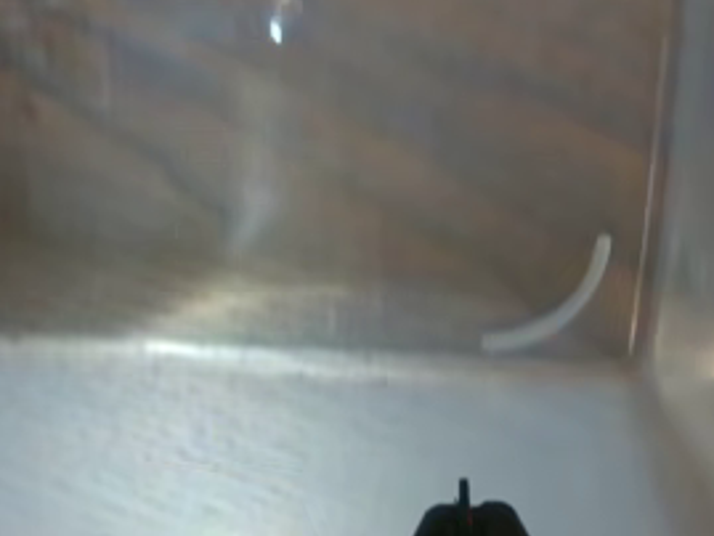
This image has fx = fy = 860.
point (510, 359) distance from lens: 0.205 meters
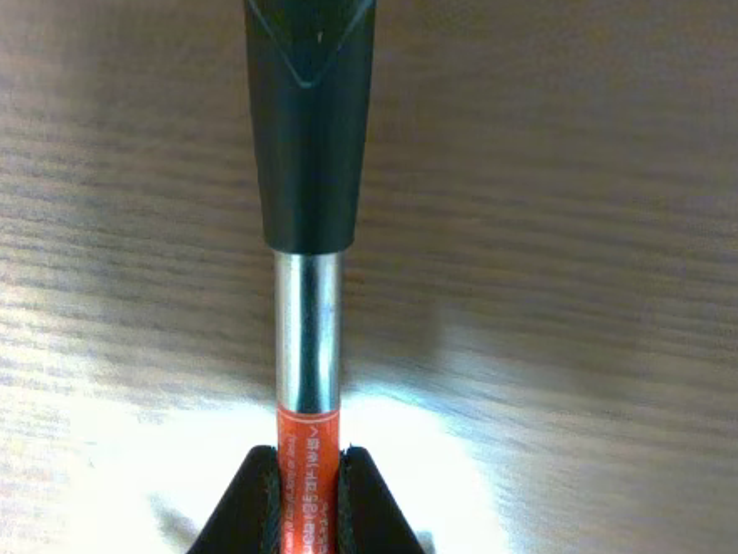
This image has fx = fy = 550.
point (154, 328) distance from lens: 0.108 meters
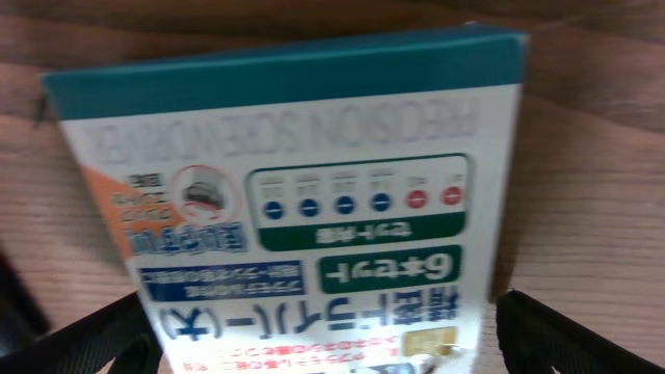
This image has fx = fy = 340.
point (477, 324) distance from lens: 0.074 meters
